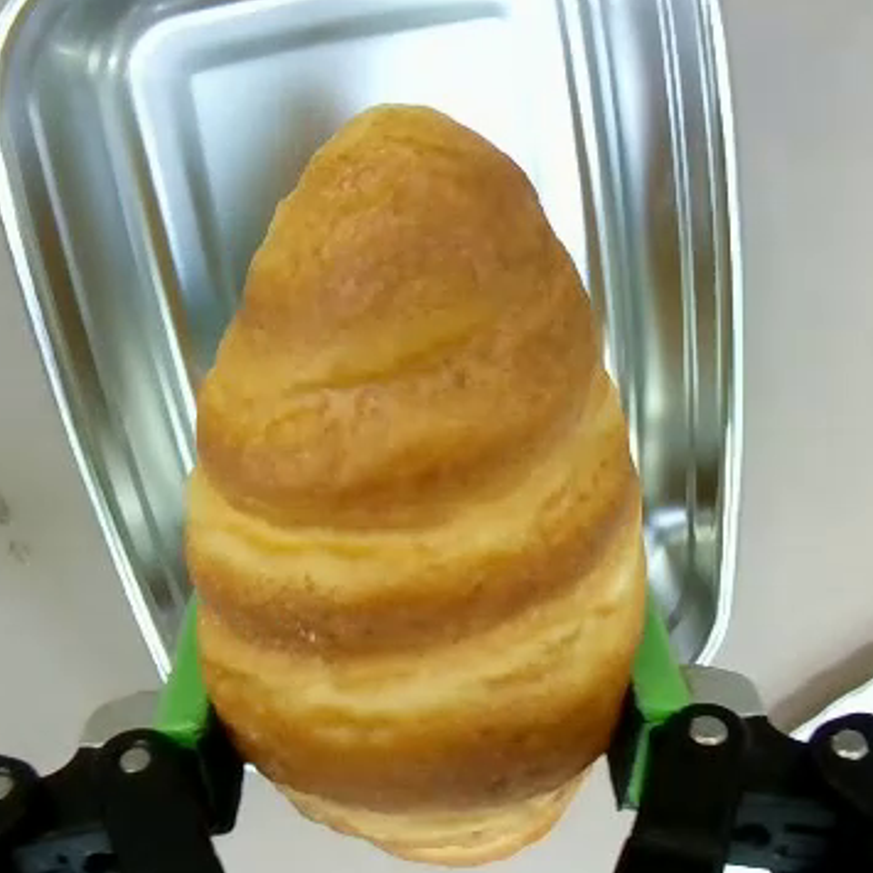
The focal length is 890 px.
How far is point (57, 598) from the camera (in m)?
0.234
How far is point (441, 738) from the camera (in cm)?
10.2
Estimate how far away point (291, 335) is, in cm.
10.0
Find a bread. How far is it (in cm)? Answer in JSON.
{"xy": [416, 552], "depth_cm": 9.8}
